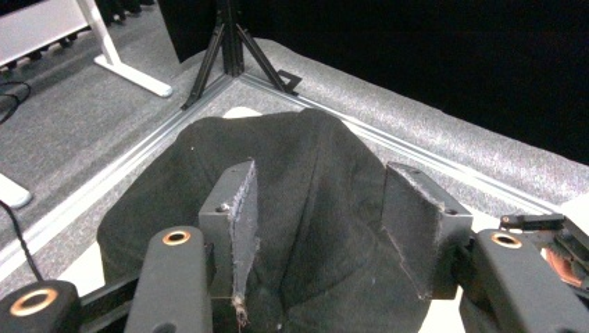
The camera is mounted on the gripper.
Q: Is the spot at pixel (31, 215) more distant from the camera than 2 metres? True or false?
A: False
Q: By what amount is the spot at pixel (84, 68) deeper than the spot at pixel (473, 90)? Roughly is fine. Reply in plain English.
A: Behind the spot at pixel (473, 90), at a greater camera distance, sits the spot at pixel (84, 68), by 0.4 metres.
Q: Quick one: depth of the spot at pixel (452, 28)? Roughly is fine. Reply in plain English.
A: The estimated depth of the spot at pixel (452, 28) from the camera is 1.1 metres.
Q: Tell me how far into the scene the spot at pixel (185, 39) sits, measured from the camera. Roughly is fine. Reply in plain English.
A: The spot at pixel (185, 39) is at a depth of 1.4 metres.
